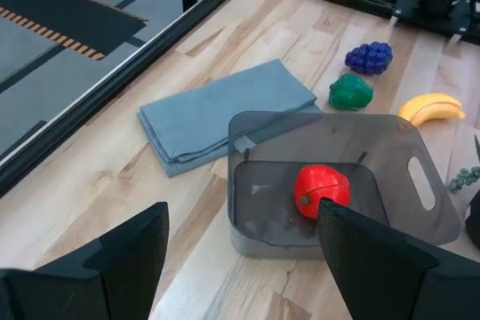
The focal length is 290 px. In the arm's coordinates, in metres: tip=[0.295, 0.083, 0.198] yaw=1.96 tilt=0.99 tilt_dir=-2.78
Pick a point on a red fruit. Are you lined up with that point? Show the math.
Red fruit: pixel (322, 188)
Spot straight below the gripper: (216, 311)
Error right in the picture ≈ 0.106 m
Error up in the picture ≈ 0.105 m
Picture right, in the arm's axes = (cos(yaw), sin(yaw)) = (cos(1.96), sin(1.96)) = (-0.379, 0.925)
Picture up, in the arm's axes = (-sin(yaw), cos(yaw)) = (-0.925, -0.379)
Move = error right × picture right + error up × picture up = 0.106 × (-0.379, 0.925) + 0.105 × (-0.925, -0.379) = (-0.137, 0.058) m
Target = tip + move = (0.295, 0.083) + (-0.137, 0.058) = (0.158, 0.141) m
Distance to move = √((-0.137)² + 0.058²) = 0.149 m
Lined up (within 0.02 m)? 0.149 ≥ 0.02, so no
